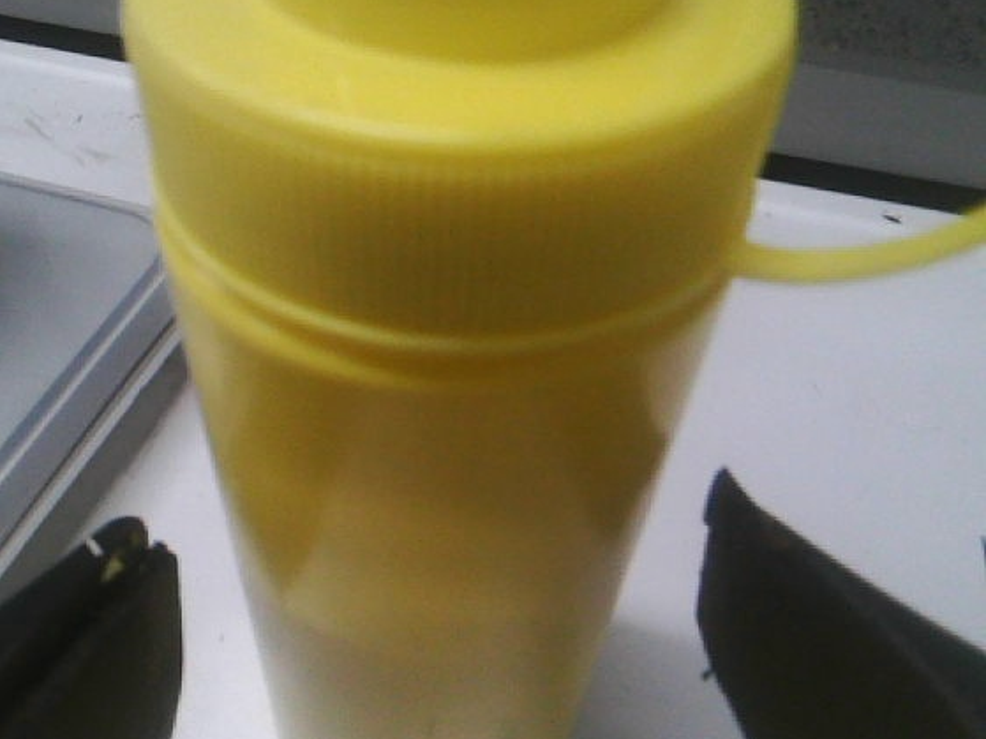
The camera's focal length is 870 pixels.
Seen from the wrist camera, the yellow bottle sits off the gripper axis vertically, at 0.060 m up.
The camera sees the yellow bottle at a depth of 0.069 m.
